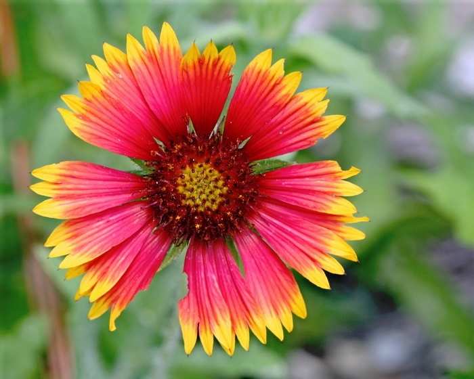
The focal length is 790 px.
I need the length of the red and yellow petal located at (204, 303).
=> 2.2cm
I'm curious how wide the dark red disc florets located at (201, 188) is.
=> 2.2cm
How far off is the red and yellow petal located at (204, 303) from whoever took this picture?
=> 15.1cm
